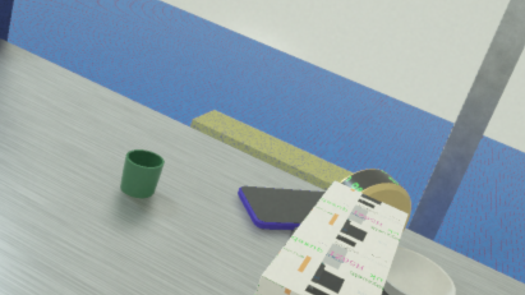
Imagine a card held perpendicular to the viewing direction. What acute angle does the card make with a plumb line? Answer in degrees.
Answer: 23
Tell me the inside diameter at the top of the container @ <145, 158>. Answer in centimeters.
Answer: 3.1
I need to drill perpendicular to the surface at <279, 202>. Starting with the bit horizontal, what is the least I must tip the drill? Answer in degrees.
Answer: 90
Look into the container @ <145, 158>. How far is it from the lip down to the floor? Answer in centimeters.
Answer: 3.0
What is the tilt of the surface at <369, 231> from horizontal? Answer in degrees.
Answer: 0
